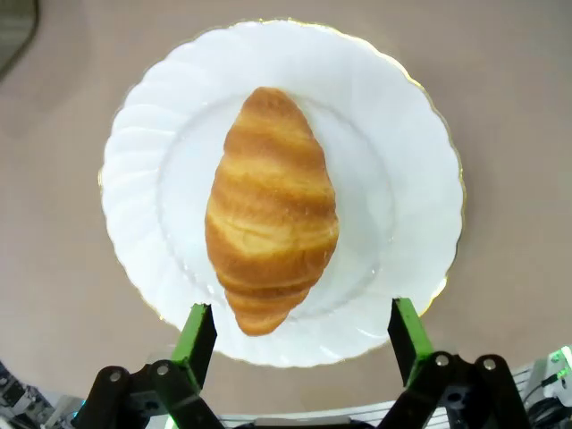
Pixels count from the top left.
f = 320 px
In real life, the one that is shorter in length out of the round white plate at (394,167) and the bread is the bread.
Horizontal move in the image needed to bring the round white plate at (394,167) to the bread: left.
